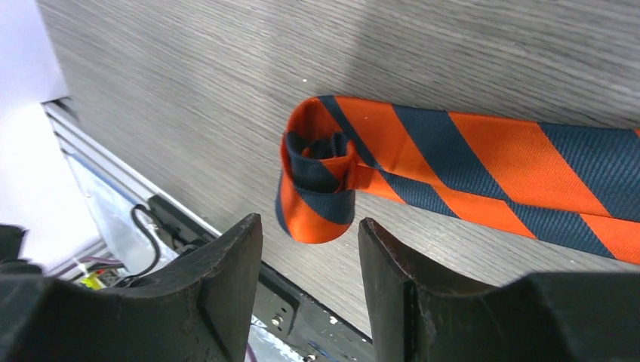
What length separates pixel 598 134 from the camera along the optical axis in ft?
0.344

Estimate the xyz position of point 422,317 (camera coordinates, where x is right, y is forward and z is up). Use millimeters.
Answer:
(20, 62, -25)

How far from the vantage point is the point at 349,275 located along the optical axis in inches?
9.20

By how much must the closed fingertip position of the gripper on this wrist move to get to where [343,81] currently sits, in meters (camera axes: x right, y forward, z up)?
(0.017, 0.010, 0.069)

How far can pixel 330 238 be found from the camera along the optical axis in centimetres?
15.8

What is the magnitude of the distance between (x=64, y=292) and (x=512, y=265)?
0.575 feet

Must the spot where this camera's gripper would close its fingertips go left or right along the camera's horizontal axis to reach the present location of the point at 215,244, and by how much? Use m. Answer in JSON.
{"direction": "left", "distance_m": 0.030}

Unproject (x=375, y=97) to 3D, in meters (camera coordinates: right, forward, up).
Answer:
(0.028, 0.154, 0.041)

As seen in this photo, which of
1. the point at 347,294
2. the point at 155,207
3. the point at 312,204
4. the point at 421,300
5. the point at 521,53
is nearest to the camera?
the point at 421,300

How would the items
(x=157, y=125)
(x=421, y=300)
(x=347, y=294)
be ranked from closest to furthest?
(x=421, y=300) < (x=347, y=294) < (x=157, y=125)

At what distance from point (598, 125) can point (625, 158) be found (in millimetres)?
15

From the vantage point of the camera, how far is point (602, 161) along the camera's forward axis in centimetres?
10.7

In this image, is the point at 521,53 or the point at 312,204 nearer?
the point at 521,53

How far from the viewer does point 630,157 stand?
0.102 metres

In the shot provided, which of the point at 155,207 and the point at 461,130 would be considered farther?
the point at 155,207

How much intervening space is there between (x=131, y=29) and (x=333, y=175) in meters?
0.199

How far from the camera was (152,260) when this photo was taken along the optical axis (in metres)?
0.474

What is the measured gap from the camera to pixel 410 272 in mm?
82

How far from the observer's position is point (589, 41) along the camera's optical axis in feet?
0.337

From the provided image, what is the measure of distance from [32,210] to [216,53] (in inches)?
18.17

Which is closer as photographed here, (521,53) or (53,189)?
(521,53)

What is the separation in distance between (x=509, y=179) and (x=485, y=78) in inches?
1.58

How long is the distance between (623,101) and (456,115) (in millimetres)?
50

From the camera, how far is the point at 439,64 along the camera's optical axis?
0.429 ft

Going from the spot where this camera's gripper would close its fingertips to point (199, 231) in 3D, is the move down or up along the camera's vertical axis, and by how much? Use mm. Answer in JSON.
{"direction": "down", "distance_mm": 28}

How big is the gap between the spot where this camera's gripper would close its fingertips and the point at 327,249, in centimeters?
8.9

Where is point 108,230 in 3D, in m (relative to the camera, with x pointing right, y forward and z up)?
(-0.338, 0.526, -0.074)
